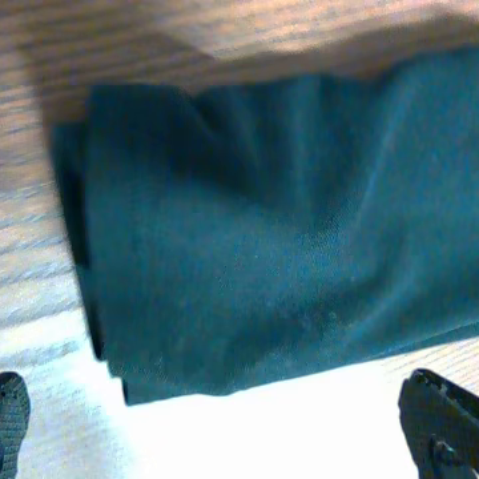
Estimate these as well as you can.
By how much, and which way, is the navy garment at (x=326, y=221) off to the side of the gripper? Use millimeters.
That's 47 millimeters right.

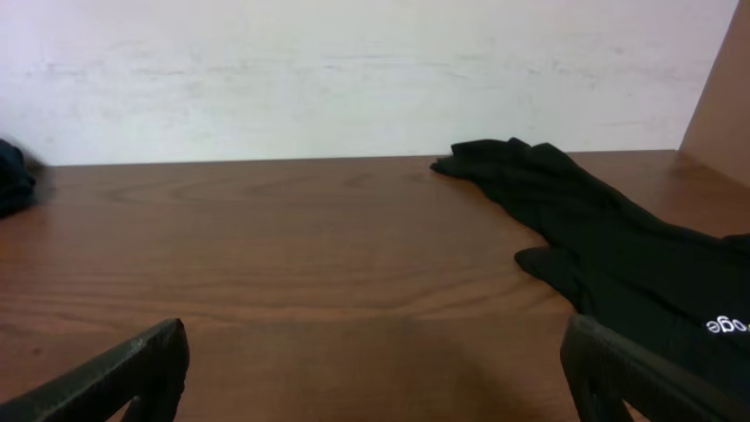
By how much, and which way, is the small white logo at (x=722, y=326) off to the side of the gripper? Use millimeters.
That's 281 millimeters right.

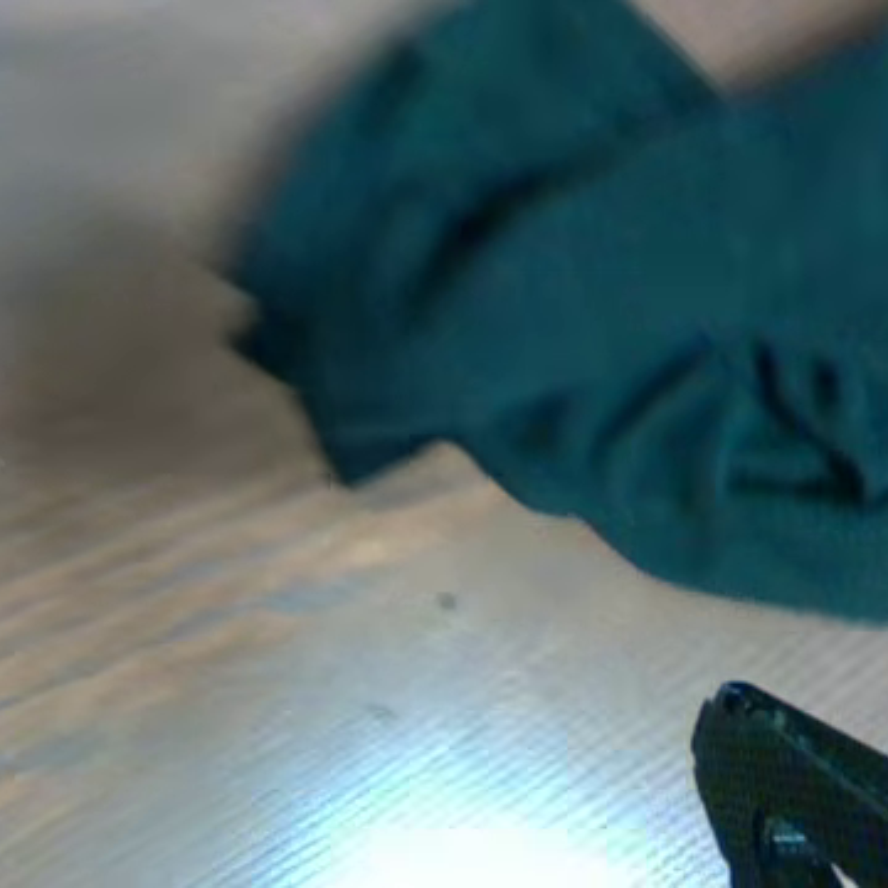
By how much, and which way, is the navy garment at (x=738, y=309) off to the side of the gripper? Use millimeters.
That's 130 millimeters right.

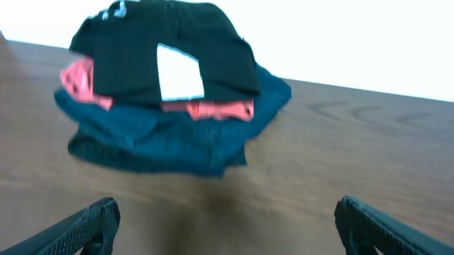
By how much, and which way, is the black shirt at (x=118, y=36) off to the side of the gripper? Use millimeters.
That's 129 millimeters left.

